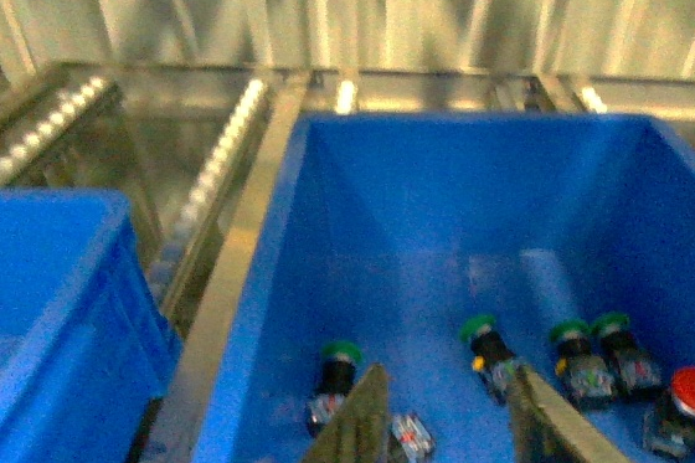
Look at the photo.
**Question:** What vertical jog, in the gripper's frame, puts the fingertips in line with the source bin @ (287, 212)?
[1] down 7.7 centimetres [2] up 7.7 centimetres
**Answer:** [1] down 7.7 centimetres

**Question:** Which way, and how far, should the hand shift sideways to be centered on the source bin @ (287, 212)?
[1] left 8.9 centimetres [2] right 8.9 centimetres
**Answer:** [1] left 8.9 centimetres

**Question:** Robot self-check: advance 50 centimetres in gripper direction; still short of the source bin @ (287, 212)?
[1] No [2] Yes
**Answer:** [1] No

